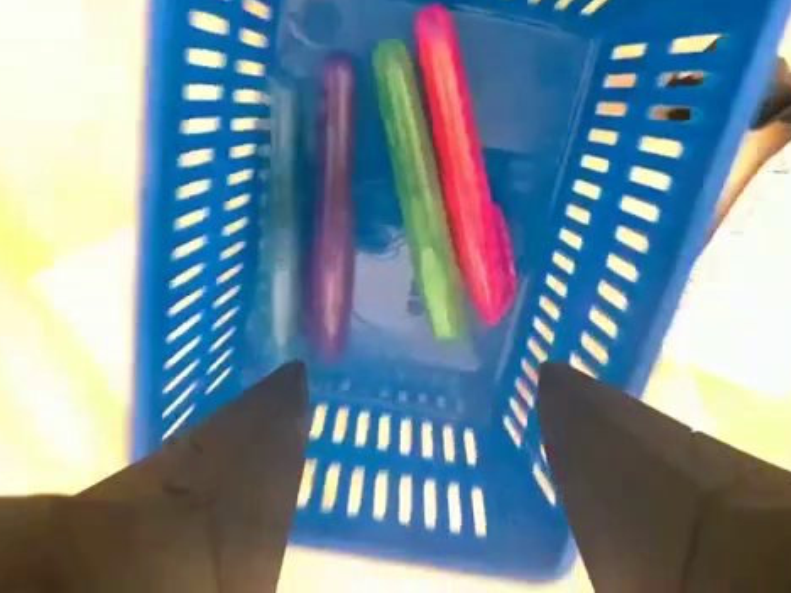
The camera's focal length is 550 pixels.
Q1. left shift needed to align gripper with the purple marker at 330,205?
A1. Yes.

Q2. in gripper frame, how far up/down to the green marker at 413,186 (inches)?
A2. Up 1.1 in.

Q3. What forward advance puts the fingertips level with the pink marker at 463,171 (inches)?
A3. 2.3 in.

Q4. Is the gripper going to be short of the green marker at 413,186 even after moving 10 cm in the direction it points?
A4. No.

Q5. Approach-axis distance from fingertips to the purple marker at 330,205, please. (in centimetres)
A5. 6.3 cm.

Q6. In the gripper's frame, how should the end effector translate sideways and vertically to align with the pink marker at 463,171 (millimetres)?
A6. Right 15 mm, then up 34 mm.

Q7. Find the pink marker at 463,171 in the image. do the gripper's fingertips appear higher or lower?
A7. Lower.

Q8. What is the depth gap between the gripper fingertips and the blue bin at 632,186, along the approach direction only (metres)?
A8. 0.034 m.

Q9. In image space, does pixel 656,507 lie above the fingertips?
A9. No.

